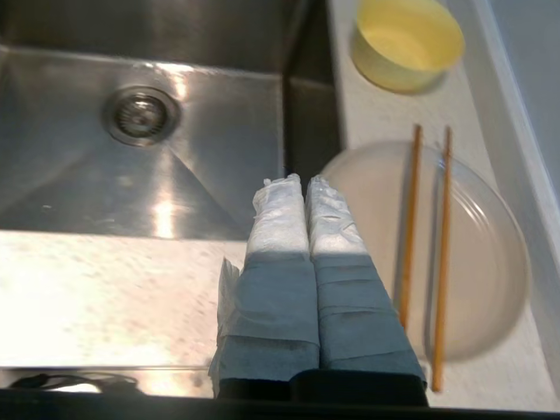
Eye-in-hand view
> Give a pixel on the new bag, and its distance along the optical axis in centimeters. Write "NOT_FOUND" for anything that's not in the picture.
NOT_FOUND
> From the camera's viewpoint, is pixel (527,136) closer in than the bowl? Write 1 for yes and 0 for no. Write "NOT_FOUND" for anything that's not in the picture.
1
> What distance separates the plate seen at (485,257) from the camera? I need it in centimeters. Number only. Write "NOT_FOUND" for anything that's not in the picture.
34.8
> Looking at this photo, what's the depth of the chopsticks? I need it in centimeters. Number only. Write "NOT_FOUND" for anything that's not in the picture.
33.4
